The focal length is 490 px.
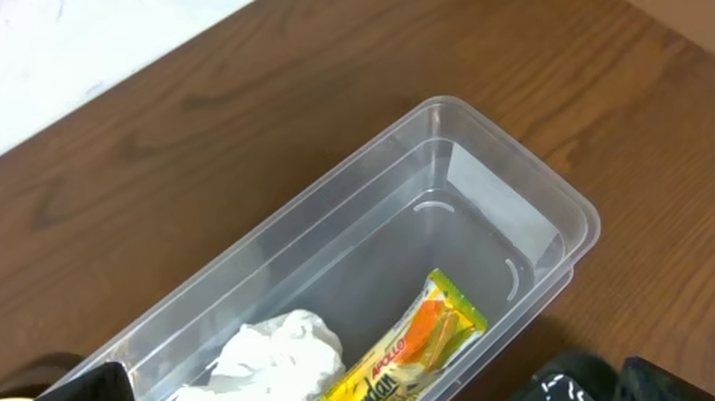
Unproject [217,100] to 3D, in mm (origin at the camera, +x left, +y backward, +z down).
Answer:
(132, -469, -94)

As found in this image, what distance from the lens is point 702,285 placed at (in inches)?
13.58

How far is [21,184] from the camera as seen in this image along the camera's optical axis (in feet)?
1.46

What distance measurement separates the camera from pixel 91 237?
41.4cm

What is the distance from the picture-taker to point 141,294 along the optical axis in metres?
0.38

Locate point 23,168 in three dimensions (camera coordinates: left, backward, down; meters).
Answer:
(0.309, -0.455, -0.030)

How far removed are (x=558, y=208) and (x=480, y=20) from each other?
0.27m

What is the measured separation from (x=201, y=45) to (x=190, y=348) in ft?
1.05

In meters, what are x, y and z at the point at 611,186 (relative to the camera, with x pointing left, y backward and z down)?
(-0.204, -0.389, -0.011)

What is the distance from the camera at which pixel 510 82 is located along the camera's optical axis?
44.7cm

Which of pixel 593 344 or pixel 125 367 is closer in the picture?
pixel 125 367

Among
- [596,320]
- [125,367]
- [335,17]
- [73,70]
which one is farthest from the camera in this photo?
[335,17]

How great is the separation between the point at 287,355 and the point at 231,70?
11.61 inches

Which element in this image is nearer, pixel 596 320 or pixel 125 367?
pixel 125 367

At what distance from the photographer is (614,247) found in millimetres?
365

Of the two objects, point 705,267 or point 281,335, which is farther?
point 705,267

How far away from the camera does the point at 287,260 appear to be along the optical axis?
0.33 m

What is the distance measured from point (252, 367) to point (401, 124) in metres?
0.19

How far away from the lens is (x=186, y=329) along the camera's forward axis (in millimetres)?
295

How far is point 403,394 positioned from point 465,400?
47mm

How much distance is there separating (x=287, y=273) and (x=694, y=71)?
1.297ft

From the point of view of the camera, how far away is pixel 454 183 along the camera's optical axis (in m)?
0.37

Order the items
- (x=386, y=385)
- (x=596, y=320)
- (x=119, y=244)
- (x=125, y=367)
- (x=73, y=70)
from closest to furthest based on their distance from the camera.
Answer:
(x=125, y=367)
(x=386, y=385)
(x=596, y=320)
(x=119, y=244)
(x=73, y=70)
